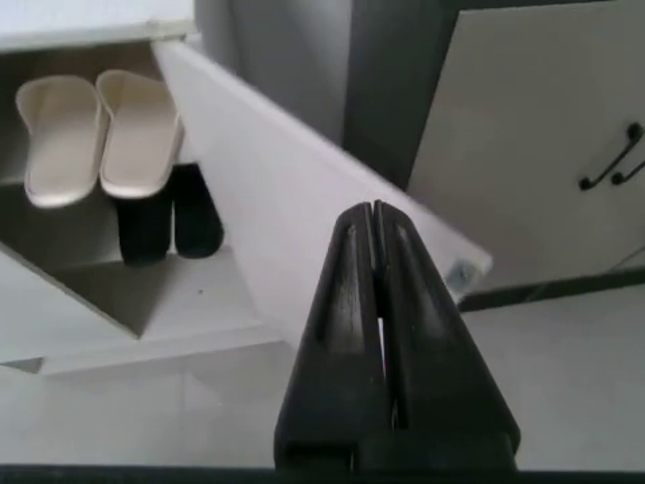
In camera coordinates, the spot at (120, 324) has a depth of 86 centimetres.
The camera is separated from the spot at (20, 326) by 75 centimetres.
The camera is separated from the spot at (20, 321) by 73 centimetres.
